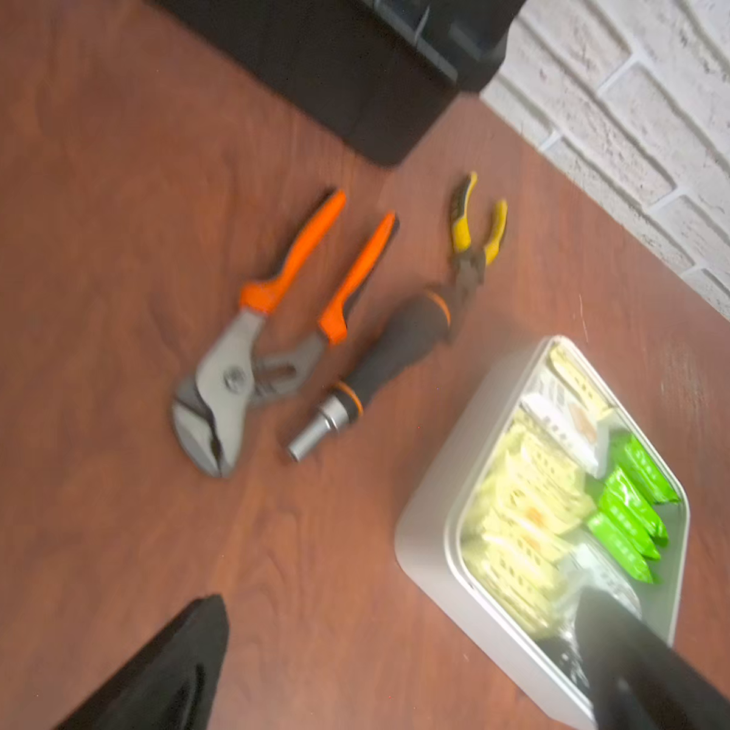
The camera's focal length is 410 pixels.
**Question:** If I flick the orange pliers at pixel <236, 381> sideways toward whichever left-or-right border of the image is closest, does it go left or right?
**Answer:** Left

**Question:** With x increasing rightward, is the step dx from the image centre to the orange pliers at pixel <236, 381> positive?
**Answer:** No

